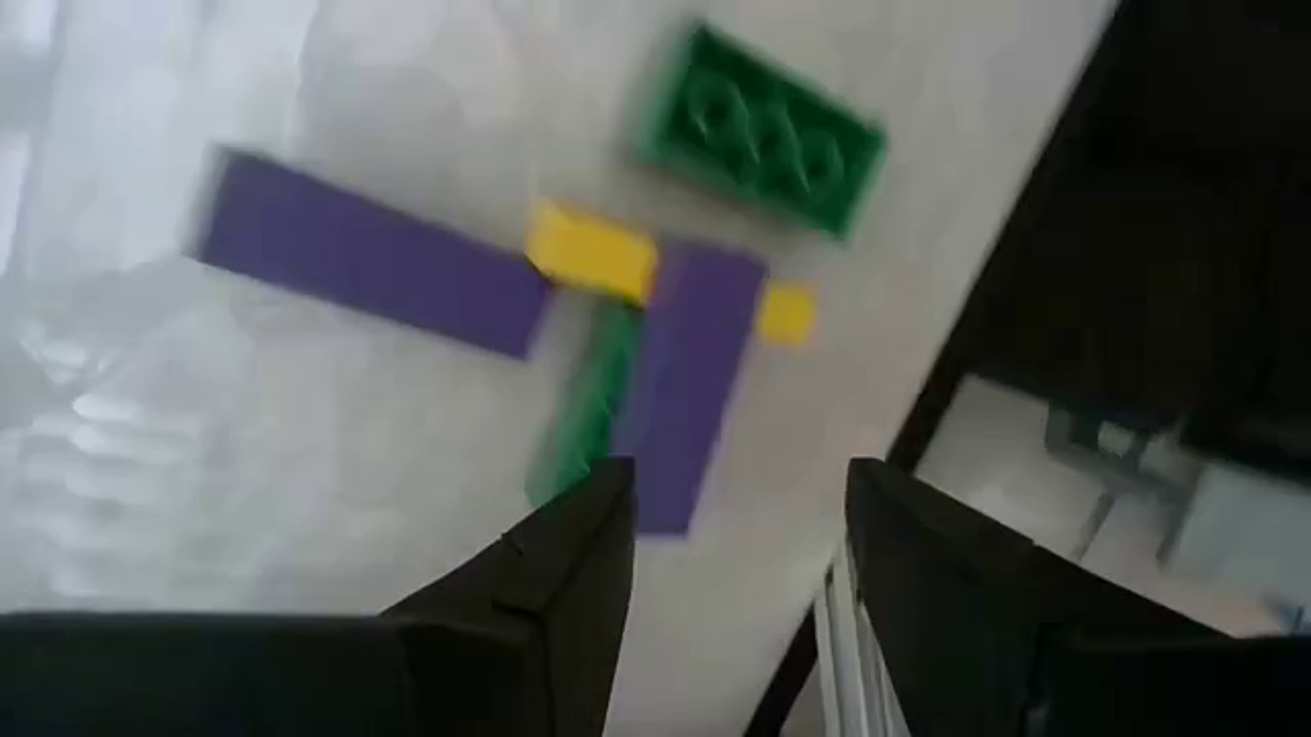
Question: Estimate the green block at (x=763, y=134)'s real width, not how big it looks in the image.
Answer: 3.2 centimeters.

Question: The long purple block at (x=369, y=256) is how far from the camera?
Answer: 14.5 centimeters.

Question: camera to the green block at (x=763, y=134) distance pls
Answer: 16.9 centimeters.

